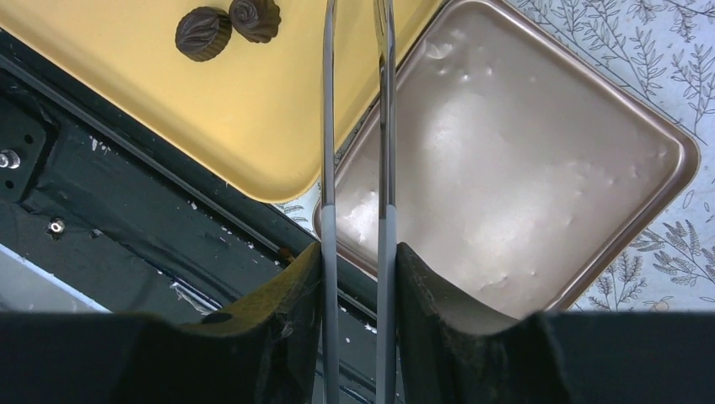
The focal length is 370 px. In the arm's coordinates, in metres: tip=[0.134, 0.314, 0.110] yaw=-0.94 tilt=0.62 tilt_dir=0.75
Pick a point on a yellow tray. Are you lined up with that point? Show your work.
Yellow tray: pixel (232, 105)
Where the gripper would land if lowered straight down: (373, 194)
Gap right in the image ≈ -0.093 m
Gap up in the image ≈ 0.059 m
Image right, in the arm's axes = (cos(yaw), sin(yaw)) = (cos(-0.94), sin(-0.94)) = (0.590, -0.808)
Image up, in the arm's axes = (-sin(yaw), cos(yaw)) = (0.808, 0.590)
Move = gap right · image right + gap up · image up = -0.093 · (0.590, -0.808) + 0.059 · (0.808, 0.590) = (-0.007, 0.110) m
New position = tip + move = (0.134, 0.314) + (-0.007, 0.110) = (0.127, 0.424) m
Length of the move = √((-0.007)² + 0.110²) = 0.110 m
Lined up (within 0.02 m)? 0.110 ≥ 0.02, so no
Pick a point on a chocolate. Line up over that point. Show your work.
Chocolate: pixel (201, 37)
Where the gripper would land if lowered straight down: (373, 194)
Gap right in the image ≈ -0.101 m
Gap up in the image ≈ 0.099 m
Image right, in the arm's axes = (cos(yaw), sin(yaw)) = (cos(-0.94), sin(-0.94)) = (0.590, -0.808)
Image up, in the arm's axes = (-sin(yaw), cos(yaw)) = (0.808, 0.590)
Move = gap right · image right + gap up · image up = -0.101 · (0.590, -0.808) + 0.099 · (0.808, 0.590) = (0.020, 0.140) m
New position = tip + move = (0.134, 0.314) + (0.020, 0.140) = (0.154, 0.454) m
Length of the move = √(0.020² + 0.140²) = 0.141 m
Already lined up (within 0.02 m)? 0.141 ≥ 0.02, so no
